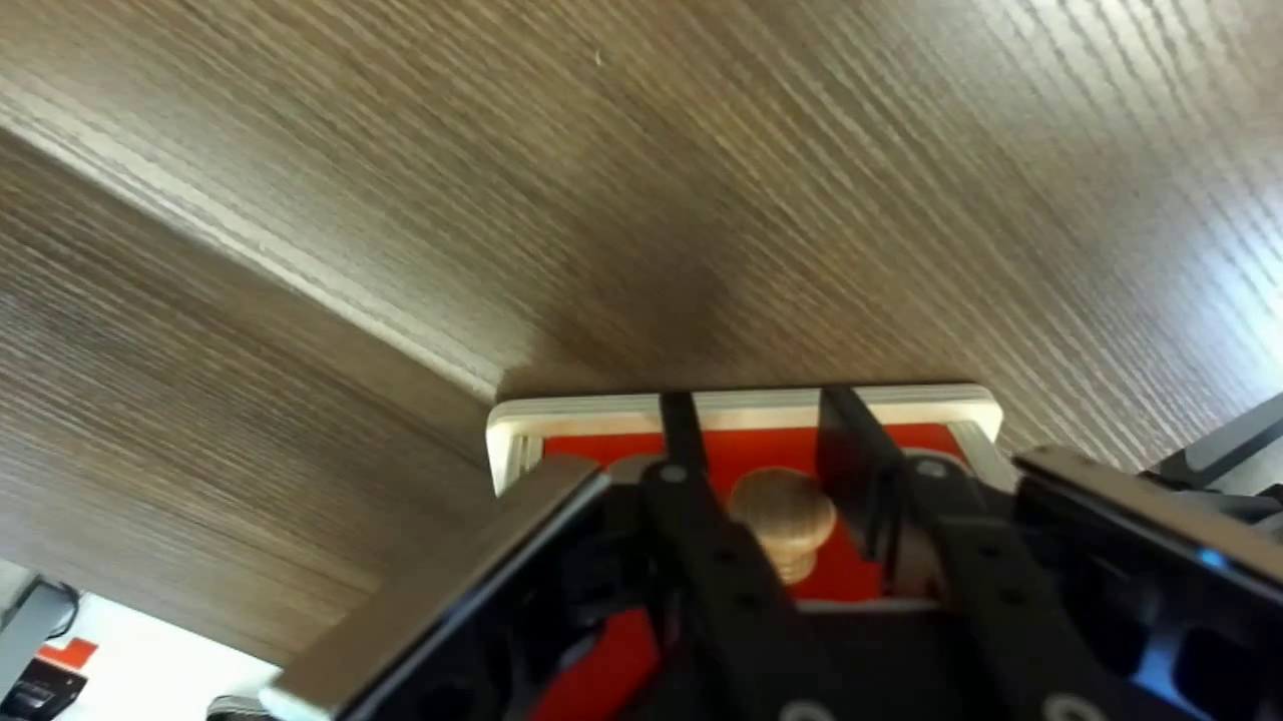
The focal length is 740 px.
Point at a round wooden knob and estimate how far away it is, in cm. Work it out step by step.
Location: (782, 504)
Edge pixels: (752, 471), (815, 550)
Span in pixels = sqrt((815 - 752)^2 + (550 - 471)^2) = 101 px
True span: about 2.4 cm
Distance = focal length * true span / span in pixels = 740 * 2.4 / 101 = 17.6 cm
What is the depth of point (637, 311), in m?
0.20
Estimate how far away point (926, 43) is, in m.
0.17
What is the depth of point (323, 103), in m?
0.17
